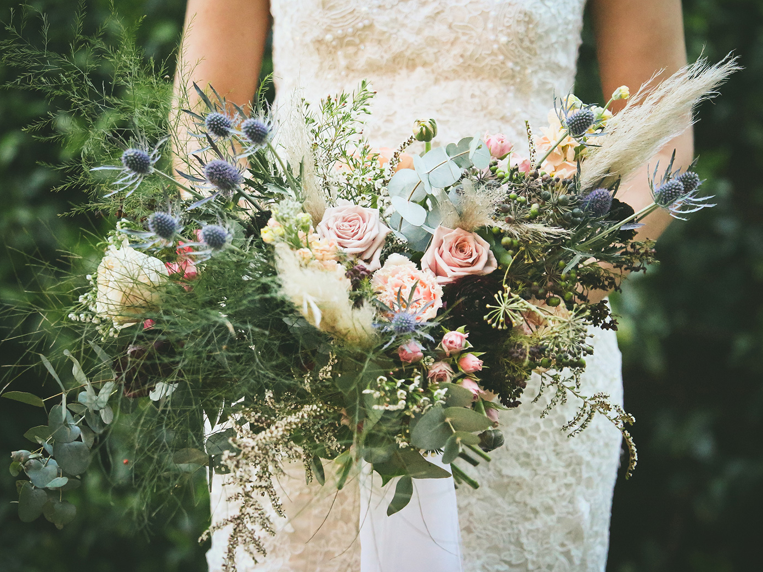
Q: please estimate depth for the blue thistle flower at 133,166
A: 85.1 cm
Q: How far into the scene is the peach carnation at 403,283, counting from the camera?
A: 84.6 cm
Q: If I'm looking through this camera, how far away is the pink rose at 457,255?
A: 86.2 cm
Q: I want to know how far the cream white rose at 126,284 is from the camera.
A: 87.7 cm
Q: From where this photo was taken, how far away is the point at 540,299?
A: 88.7 cm
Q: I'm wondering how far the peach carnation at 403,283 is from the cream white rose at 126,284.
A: 23.7 cm
